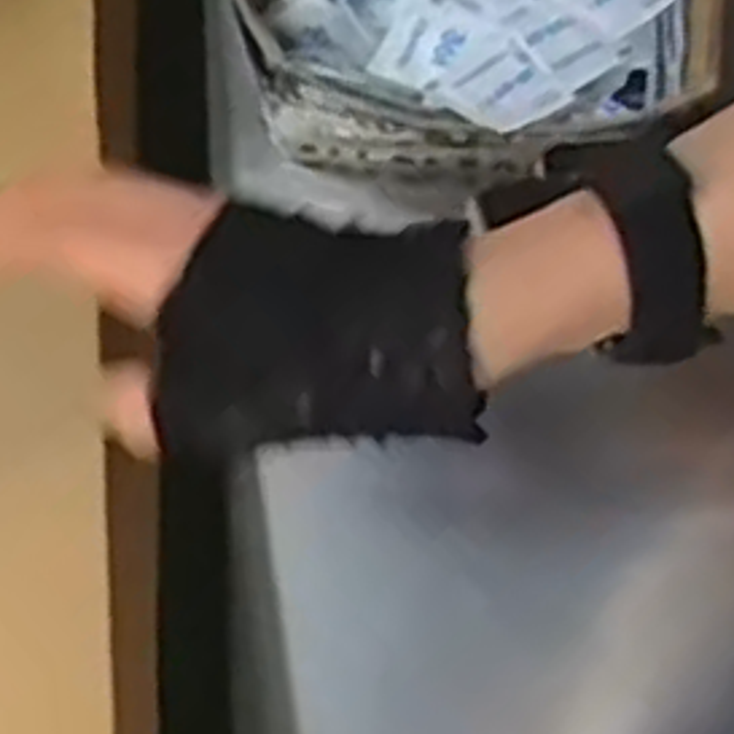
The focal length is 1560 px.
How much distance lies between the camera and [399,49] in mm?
569

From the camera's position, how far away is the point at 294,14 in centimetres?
56.9

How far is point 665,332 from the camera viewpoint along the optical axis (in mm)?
435

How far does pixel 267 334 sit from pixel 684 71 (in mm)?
208

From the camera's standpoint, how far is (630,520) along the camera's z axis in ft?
2.83

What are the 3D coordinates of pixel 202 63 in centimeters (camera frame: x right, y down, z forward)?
(-6.7, -12.4, 62.7)

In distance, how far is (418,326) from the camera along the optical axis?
41.7 centimetres

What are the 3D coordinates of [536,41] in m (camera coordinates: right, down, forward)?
(0.060, -0.114, 0.548)

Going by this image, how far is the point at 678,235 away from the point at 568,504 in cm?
46.3

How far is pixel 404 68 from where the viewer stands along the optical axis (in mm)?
562

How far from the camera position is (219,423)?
42.6 cm

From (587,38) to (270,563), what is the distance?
22.6cm

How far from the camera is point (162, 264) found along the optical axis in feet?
1.35

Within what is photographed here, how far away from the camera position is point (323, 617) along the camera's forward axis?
608 mm

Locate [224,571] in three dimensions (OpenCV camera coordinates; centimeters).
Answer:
(-5.2, 7.4, 57.9)
